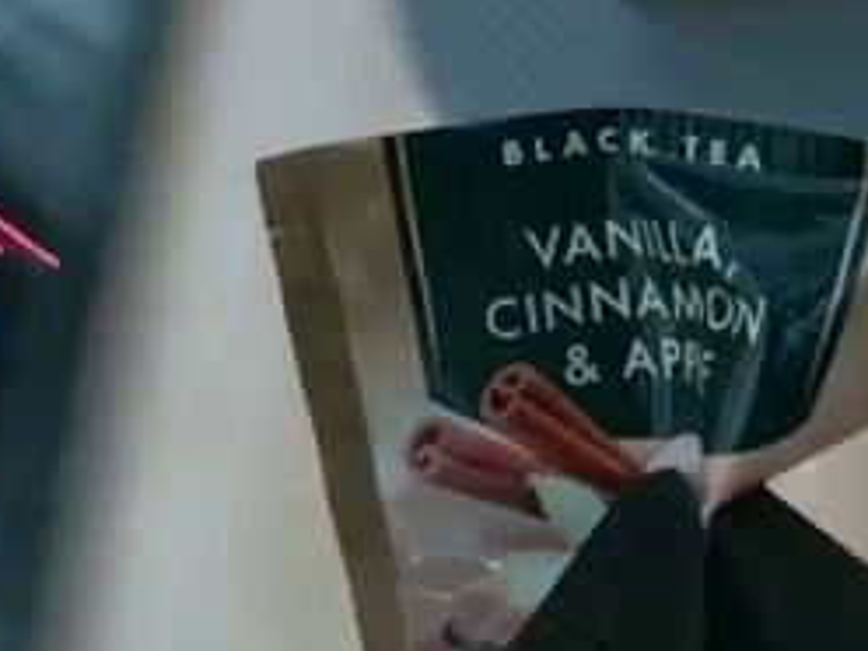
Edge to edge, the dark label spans 2.8 cm.
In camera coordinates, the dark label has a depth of 10.2 cm.
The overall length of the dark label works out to 4.1 cm.
